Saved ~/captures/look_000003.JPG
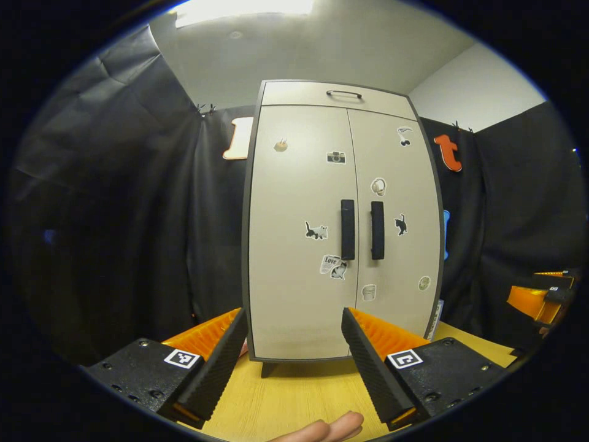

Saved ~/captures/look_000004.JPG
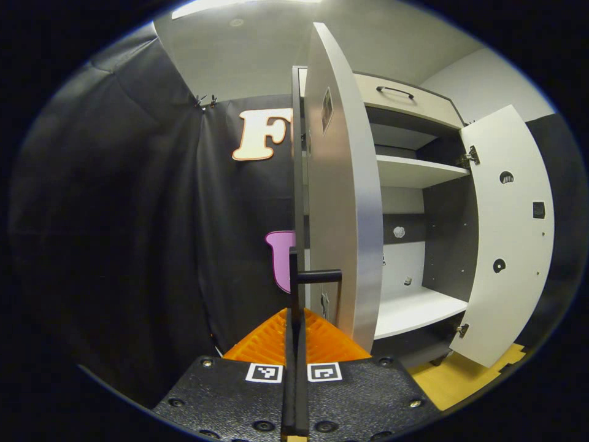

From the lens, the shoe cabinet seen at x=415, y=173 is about 43.5 cm away.
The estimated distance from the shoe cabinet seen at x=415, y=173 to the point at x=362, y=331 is 49.3 cm.
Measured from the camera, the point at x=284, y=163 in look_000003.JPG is 43.2 cm away.
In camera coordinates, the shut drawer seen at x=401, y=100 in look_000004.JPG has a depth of 34.4 cm.
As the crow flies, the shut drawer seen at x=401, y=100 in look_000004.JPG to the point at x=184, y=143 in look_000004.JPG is 73.6 cm.
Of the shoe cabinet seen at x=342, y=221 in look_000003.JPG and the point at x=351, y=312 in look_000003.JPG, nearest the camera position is the point at x=351, y=312 in look_000003.JPG.
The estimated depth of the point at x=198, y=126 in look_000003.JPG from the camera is 86.9 cm.
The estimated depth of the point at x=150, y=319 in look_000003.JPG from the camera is 48.9 cm.
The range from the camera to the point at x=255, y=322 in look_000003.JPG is 39.5 cm.
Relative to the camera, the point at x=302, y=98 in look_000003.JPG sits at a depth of 46.0 cm.
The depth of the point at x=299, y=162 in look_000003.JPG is 43.2 cm.
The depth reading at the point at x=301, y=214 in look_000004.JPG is 31.5 cm.
